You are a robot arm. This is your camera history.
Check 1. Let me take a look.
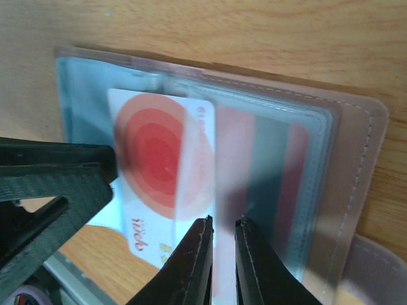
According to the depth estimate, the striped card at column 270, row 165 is 9 centimetres from the camera.
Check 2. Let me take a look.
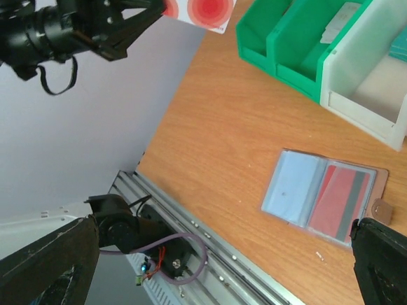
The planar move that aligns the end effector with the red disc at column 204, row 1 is 2 centimetres left and 7 centimetres up.
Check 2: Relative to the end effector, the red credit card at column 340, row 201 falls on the right.
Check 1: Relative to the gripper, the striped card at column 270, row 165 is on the right.
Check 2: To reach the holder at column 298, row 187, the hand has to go right.
